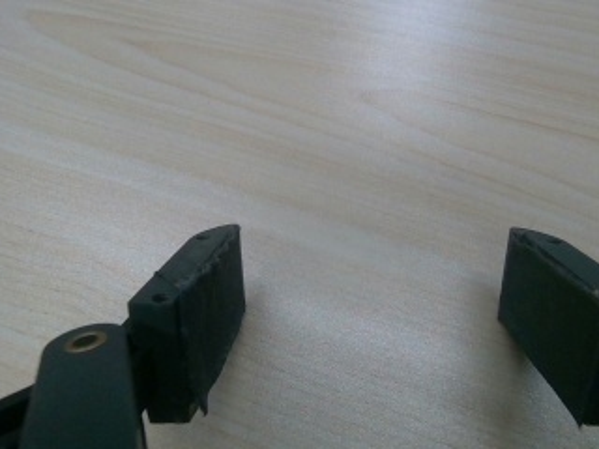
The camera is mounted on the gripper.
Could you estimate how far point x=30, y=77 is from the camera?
about 16 cm

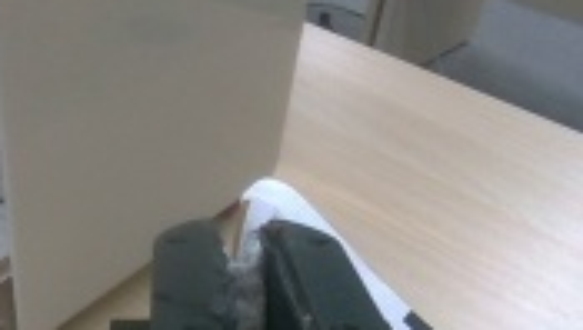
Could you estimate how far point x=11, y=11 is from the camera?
about 17 cm

